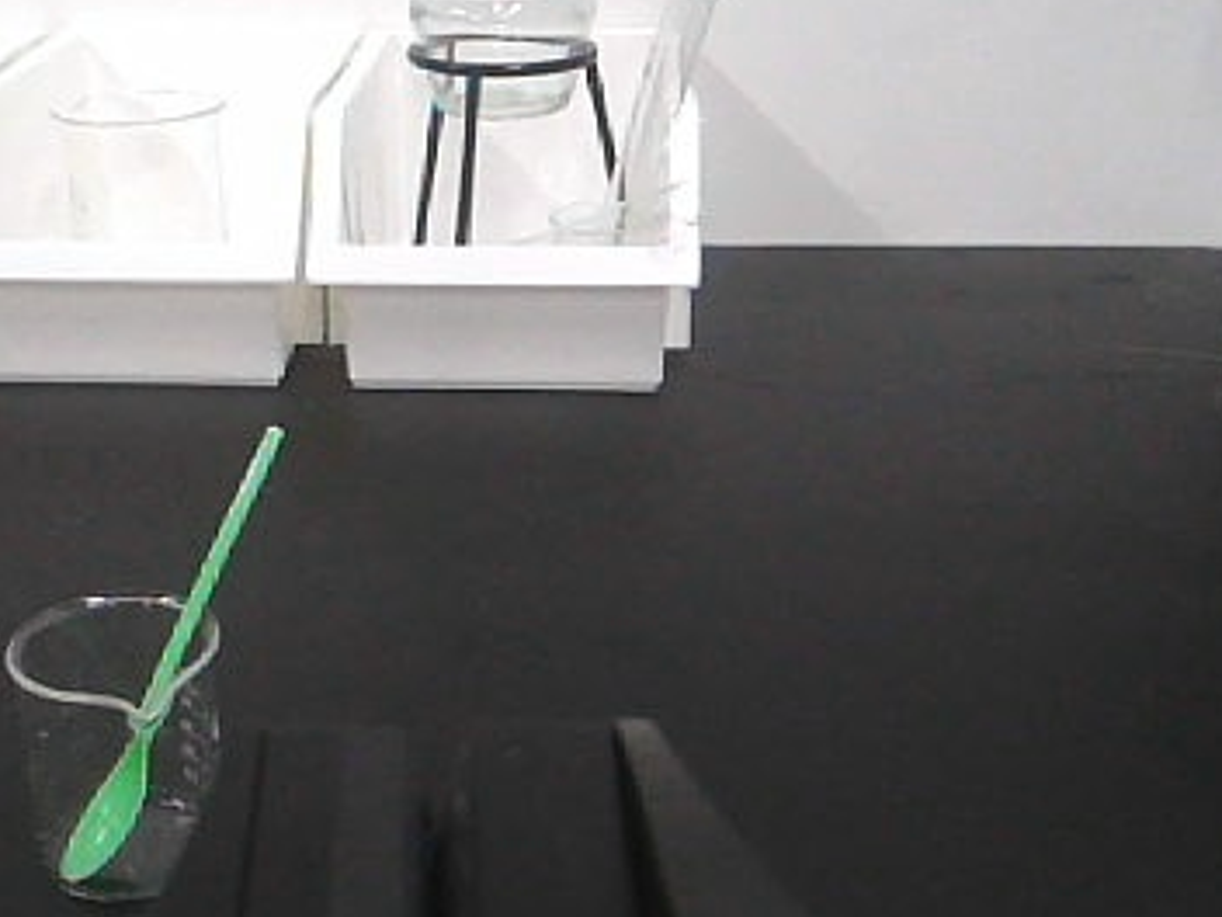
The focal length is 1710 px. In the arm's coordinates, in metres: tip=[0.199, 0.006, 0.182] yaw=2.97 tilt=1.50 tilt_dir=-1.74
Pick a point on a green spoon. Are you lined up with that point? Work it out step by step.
Green spoon: at (196, 613)
Going straight down, the gripper lands: below the picture
Offset right in the picture ~ -0.059 m
Offset up in the picture ~ 0.255 m
Picture right, in the arm's axes = (cos(yaw), sin(yaw)) = (cos(2.97), sin(2.97)) = (-0.985, 0.171)
Picture up, in the arm's axes = (-sin(yaw), cos(yaw)) = (-0.171, -0.985)
Move = offset right * picture right + offset up * picture up = -0.059 * (-0.985, 0.171) + 0.255 * (-0.171, -0.985) = (0.015, -0.261) m
Target = tip + move = (0.199, 0.006) + (0.015, -0.261) = (0.214, -0.255) m
Distance to move = sqrt(0.015**2 + (-0.261)**2) = 0.261 m
Lined up (within 0.02 m)? 0.261 >= 0.02, so no
